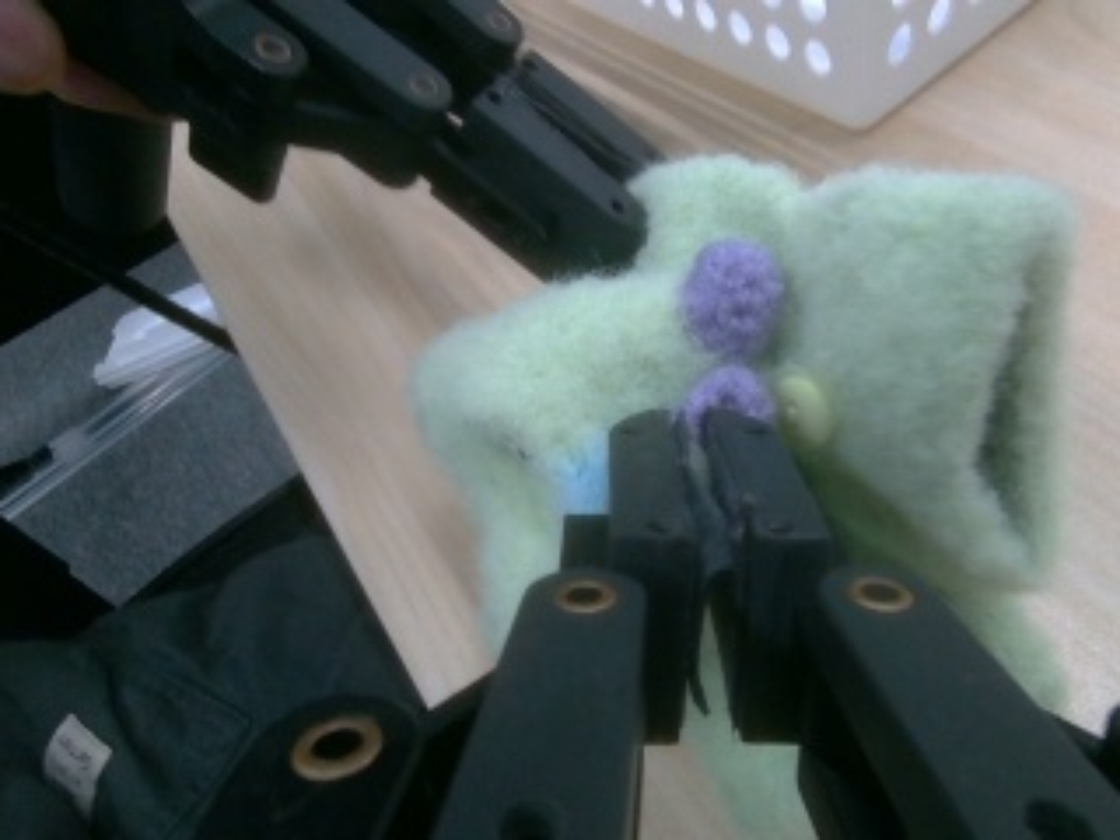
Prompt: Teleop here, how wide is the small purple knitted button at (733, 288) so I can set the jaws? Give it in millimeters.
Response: About 13 mm.

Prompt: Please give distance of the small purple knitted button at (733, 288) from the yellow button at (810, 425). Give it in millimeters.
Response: About 21 mm.

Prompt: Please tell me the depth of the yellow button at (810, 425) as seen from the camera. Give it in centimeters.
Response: About 9.4 cm.

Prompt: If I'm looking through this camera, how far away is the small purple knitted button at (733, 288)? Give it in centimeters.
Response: About 10.0 cm.

